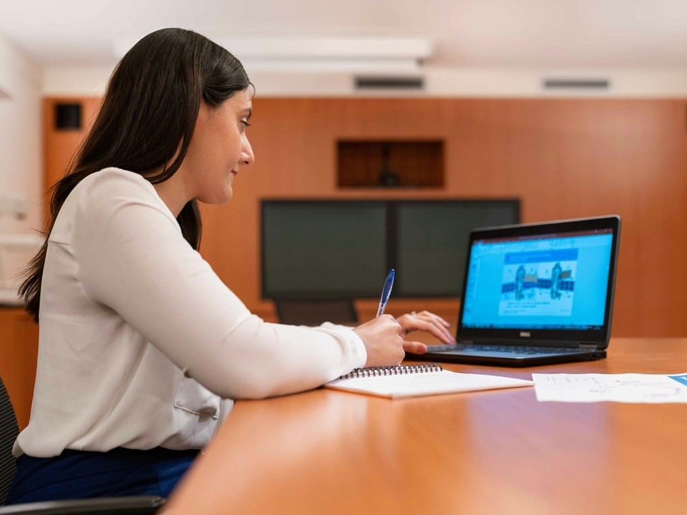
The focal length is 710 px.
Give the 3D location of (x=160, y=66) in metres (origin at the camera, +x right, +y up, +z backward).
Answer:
(-0.27, 0.28, -1.05)

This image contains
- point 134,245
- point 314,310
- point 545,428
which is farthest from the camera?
point 314,310

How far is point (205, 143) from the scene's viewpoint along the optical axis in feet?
3.61

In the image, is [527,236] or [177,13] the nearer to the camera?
[527,236]

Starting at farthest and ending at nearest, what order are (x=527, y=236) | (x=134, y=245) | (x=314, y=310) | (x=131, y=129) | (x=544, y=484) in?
(x=314, y=310) → (x=527, y=236) → (x=131, y=129) → (x=134, y=245) → (x=544, y=484)

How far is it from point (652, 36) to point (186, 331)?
192 inches

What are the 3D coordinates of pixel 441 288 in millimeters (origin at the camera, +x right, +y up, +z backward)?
(737, -229, -5371)

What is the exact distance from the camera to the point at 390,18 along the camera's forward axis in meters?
4.51

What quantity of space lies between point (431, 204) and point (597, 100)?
1560mm

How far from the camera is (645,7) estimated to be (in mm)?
4289

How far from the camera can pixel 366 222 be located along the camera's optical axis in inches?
211

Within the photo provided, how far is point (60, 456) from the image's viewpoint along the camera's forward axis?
0.89 m

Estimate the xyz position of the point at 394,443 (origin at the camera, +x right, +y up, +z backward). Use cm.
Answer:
(4, -16, -62)

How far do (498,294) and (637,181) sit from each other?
450cm

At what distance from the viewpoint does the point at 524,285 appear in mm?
1553

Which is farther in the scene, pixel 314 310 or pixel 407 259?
pixel 407 259

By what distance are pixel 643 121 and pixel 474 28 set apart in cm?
183

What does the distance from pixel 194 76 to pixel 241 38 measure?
13.0 feet

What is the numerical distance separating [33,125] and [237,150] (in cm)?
447

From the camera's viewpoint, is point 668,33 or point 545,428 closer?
point 545,428

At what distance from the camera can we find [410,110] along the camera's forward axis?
17.8 ft

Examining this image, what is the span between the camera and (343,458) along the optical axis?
576 mm

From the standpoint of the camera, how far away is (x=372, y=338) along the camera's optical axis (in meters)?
1.03
